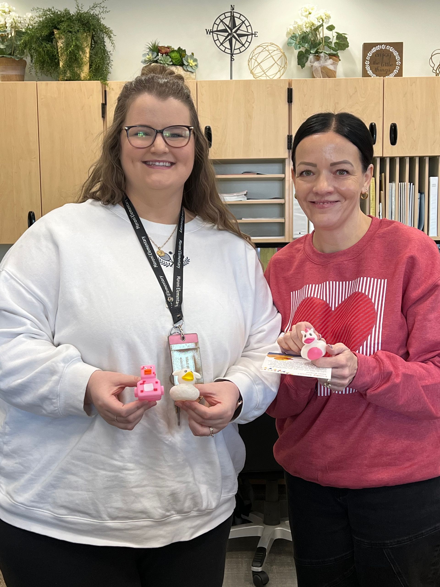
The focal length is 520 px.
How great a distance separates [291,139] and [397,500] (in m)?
2.83

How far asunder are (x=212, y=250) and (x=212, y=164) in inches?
10.3

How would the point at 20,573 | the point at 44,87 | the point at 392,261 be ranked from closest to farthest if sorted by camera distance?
the point at 20,573 → the point at 392,261 → the point at 44,87

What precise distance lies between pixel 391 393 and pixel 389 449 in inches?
6.3

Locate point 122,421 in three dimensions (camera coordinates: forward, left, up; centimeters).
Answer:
(103, 19, -25)

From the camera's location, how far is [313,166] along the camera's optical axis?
1.36m

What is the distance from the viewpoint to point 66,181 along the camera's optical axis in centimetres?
367

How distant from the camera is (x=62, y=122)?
3.62 meters

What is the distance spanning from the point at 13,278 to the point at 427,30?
157 inches

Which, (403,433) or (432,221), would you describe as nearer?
(403,433)

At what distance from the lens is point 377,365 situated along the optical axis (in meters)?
1.18

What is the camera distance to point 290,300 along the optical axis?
1407mm

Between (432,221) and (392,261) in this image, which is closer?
(392,261)

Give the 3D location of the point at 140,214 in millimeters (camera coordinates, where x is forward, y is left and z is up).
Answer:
(1267, 196, 194)

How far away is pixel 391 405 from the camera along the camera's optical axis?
119cm

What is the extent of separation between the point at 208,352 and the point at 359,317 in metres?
0.39

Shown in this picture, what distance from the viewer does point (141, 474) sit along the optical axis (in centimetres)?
110

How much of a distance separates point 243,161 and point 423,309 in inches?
118

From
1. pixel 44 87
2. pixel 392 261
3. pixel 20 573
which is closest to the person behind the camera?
pixel 20 573

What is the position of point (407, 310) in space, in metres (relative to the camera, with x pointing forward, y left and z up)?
(1.26, -0.46, -0.04)

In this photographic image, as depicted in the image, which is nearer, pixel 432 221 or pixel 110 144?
pixel 110 144

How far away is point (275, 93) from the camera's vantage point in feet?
11.8

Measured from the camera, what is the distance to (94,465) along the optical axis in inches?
42.8
